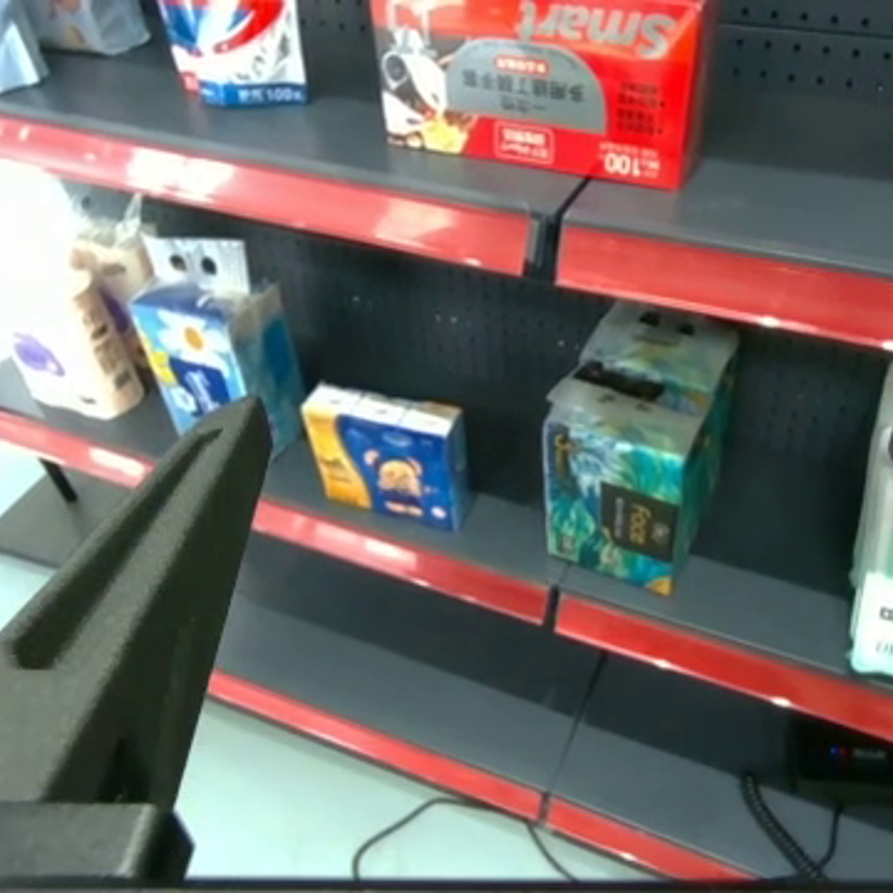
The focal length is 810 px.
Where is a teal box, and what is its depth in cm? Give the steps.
Location: (219, 346)
Edge pixels: (152, 369), (298, 369)
Span in the image = 298 − 152 = 146 px
True span ≈ 15.3 cm
Distance = focal length × true span ÷ span in the image = 810 × 15.3 ÷ 146 = 84.9 cm
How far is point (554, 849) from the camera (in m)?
1.081
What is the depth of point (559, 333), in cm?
93.4
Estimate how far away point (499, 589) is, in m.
0.818
